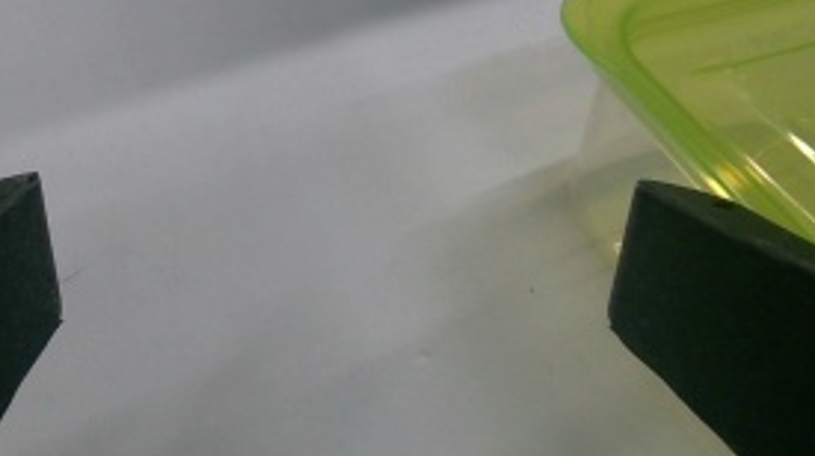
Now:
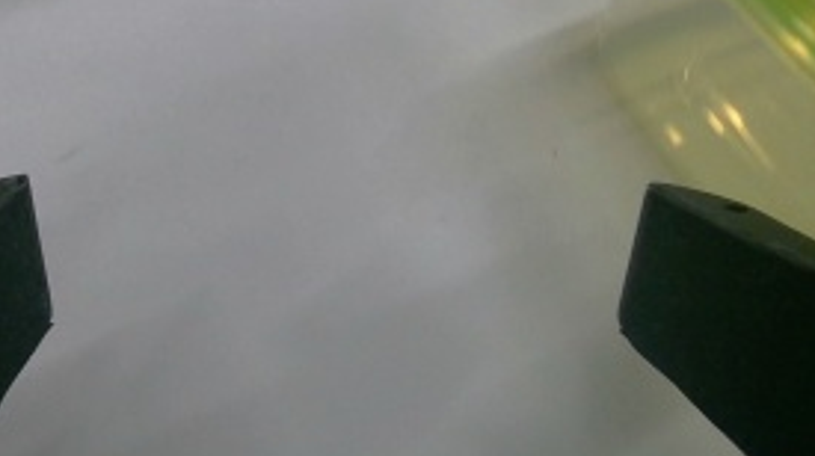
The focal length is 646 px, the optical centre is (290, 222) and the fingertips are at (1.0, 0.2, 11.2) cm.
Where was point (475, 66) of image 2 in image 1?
[457, 201]
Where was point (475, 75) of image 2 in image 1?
[457, 210]
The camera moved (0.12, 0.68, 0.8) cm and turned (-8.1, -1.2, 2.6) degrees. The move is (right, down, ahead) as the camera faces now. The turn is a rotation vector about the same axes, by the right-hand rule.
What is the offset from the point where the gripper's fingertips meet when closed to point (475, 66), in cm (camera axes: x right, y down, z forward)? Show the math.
In image 1: (457, 201)
Lens distortion: small
With the camera's turn undone = (457, 201) rotated by (8.1, 1.2, -2.6) degrees = (471, 100)
Parallax in y = 100 - 66 = 34 px
Pixels from centre = 100 - 222 = -122 px
Depth = (focal length * move down - pixels from centre * move ahead) / parallax = (646 * 0.68 - (-122) * 0.8) / 34 = (439.28 - (-97.6)) / 34 = 536.88 / 34 = 15.8 cm
Right of the camera = (x - centre x) * depth / focal length = (475 - 290) * 15.8 / 646 = 4.5 cm
Down from the camera = (y - centre y) * depth / focal length = (66 - 222) * 15.8 / 646 = -3.8 cm
From the fingertips = (right, down, depth) - fingertips = (4.5, -3.8, 15.8) - (1.0, 0.2, 11.2) = (3.5, -4.0, 4.6) cm
Between the fingers? no
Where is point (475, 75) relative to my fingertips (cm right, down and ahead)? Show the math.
In image 1: (457, 210)
Lens distortion: small
With the camera's turn undone = (457, 210) rotated by (8.1, 1.2, -2.6) degrees = (471, 109)
Parallax in y = 109 - 75 = 34 px
Pixels from centre = 109 - 222 = -113 px
Depth = (focal length * move down - pixels from centre * move ahead) / parallax = (646 * 0.68 - (-113) * 0.8) / 34 = (439.28 - (-90.4)) / 34 = 529.68 / 34 = 15.6 cm
Right of the camera = (x - centre x) * depth / focal length = (475 - 290) * 15.6 / 646 = 4.5 cm
Down from the camera = (y - centre y) * depth / focal length = (75 - 222) * 15.6 / 646 = -3.5 cm
From the fingertips = (right, down, depth) - fingertips = (4.5, -3.5, 15.6) - (1.0, 0.2, 11.2) = (3.5, -3.7, 4.4) cm
Between the fingers? no
